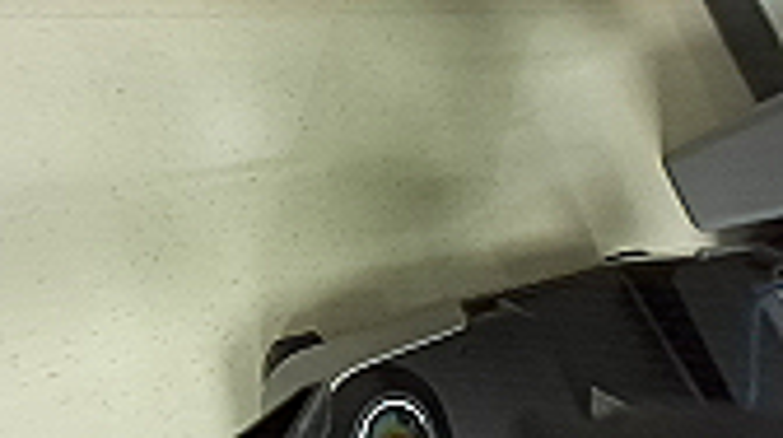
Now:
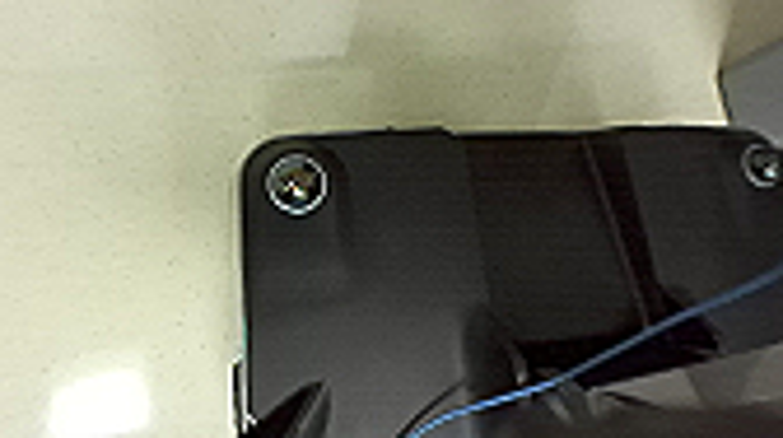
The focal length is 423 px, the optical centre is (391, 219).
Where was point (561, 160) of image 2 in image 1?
[613, 307]
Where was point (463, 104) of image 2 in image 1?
[460, 224]
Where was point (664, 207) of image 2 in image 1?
[727, 348]
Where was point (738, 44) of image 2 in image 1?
[672, 132]
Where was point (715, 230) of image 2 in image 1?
[772, 361]
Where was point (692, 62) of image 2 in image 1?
[642, 153]
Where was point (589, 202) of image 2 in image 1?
[652, 350]
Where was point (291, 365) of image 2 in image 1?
out of view
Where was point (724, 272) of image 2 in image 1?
out of view
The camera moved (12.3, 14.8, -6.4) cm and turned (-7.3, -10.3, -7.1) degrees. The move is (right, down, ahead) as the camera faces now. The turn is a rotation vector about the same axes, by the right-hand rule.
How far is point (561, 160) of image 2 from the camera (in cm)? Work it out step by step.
Match in image 1: (613, 307)
Lens distortion: small
Corrected for the turn = (613, 307) rotated by (7.3, 10.3, 7.1) degrees = (703, 293)
Disparity in x = 703 - 561 = 142 px
Pixels from centre = 703 - 391 = 312 px
Depth = (focal length × move right - pixels from centre × move ahead) / disparity = (423 × 12.3 - 312 × (-6.4)) / 142 = (5202.9 - (-1996.8)) / 142 = 7199.7 / 142 = 50.7 cm
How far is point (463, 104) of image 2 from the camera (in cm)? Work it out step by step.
Match in image 1: (460, 224)
Lens distortion: small
Corrected for the turn = (460, 224) rotated by (7.3, 10.3, 7.1) degrees = (544, 183)
Disparity in x = 544 - 463 = 81 px
Pixels from centre = 544 - 391 = 153 px
Depth = (focal length × move right - pixels from centre × move ahead) / disparity = (423 × 12.3 - 153 × (-6.4)) / 81 = (5202.9 - (-979.2)) / 81 = 6182.1 / 81 = 76.3 cm
